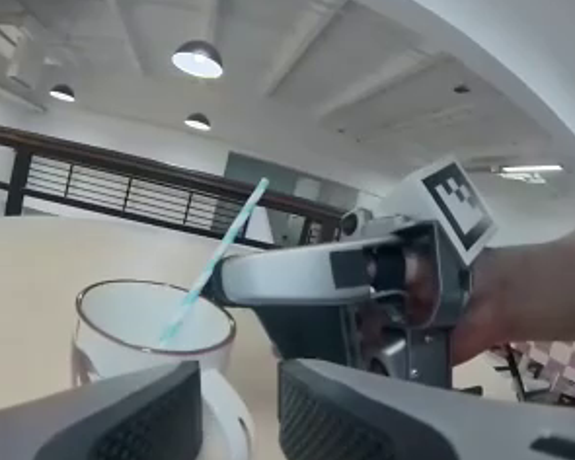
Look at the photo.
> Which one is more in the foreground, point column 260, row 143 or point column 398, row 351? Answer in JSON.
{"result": "point column 398, row 351"}
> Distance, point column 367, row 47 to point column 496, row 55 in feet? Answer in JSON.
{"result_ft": 10.3}
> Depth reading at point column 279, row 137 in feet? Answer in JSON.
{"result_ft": 23.2}
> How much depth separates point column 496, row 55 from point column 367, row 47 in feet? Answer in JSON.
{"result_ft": 8.6}
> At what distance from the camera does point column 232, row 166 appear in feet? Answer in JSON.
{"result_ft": 23.1}
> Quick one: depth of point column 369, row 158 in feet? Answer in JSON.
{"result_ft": 26.1}
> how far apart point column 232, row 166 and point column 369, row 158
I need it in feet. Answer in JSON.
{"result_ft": 12.2}
